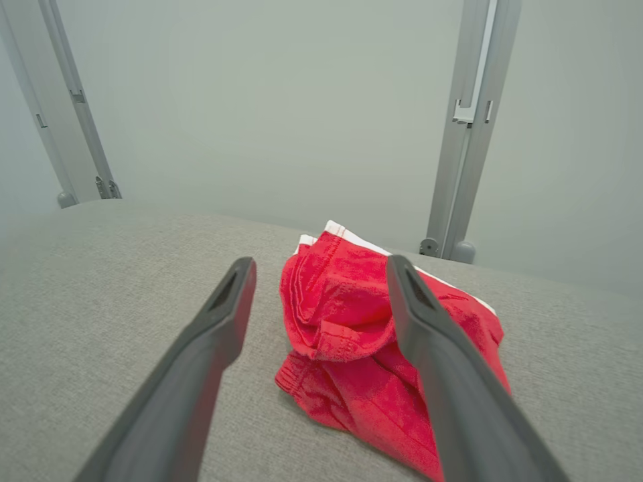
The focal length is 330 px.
The point at (130, 20) has a depth from the camera of seventy-one centimetres.
From the lens, the point at (216, 307) is about eight centimetres away.
Looking at the point at (136, 240) and the point at (625, 197), the one further back is the point at (625, 197).
In this image, the depth of the point at (459, 190) is roughly sixty-three centimetres.
The point at (45, 23) sits deeper in the scene than the point at (380, 123), by thirteen centimetres.
The point at (380, 123) and the point at (216, 307) sit about sixty centimetres from each other.
The distance of the point at (625, 197) from the point at (130, 20) is about one hundred three centimetres.
Going straight from the point at (45, 23) to the point at (136, 240) covers seventy-six centimetres.
